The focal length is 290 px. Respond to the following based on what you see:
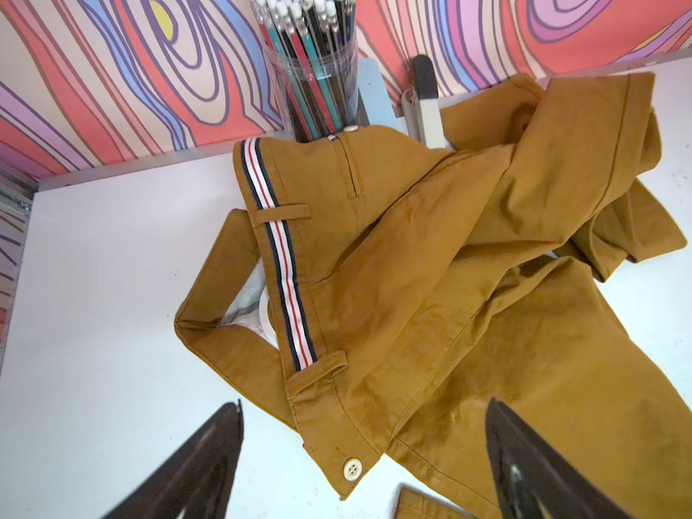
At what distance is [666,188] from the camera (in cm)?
35.4

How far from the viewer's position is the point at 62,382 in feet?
0.983

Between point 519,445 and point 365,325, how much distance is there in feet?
0.551

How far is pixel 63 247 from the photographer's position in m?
0.354

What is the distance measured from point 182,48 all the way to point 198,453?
0.369m

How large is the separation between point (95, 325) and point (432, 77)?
1.525 feet

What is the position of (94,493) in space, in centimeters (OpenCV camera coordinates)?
(-21.6, 18.9, 26.5)

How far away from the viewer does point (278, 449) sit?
0.887 feet

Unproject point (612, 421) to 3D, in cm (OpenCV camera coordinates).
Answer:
(23.9, 13.6, 24.8)

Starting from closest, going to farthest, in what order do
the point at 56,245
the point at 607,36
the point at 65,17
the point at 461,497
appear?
the point at 461,497, the point at 65,17, the point at 56,245, the point at 607,36

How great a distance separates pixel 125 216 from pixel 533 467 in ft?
1.446

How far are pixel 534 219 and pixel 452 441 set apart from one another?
0.674 ft

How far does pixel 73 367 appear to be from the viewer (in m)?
0.304

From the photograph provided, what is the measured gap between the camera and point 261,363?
9.74 inches

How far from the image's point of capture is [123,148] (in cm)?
38.6

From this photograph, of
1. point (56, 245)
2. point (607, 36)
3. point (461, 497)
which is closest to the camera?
point (461, 497)

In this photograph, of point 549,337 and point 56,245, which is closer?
point 549,337

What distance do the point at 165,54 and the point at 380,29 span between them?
239mm

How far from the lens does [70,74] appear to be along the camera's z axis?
306mm

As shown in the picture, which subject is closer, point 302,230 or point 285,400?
point 285,400

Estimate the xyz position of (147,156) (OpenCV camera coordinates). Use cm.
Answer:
(-26.5, -12.9, 40.3)

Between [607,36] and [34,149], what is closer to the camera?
[34,149]

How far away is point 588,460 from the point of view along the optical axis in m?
0.243
